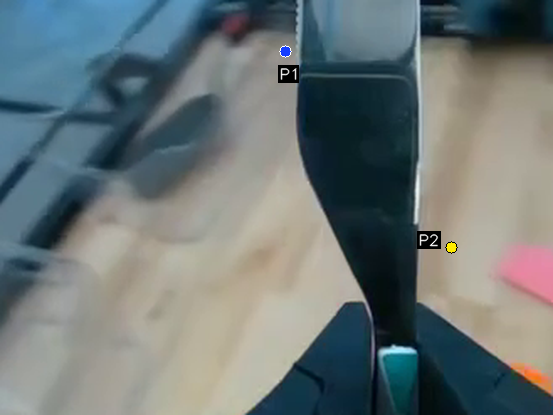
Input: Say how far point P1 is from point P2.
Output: 33 centimetres
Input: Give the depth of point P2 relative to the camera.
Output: 41 centimetres
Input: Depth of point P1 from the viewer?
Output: 64 centimetres
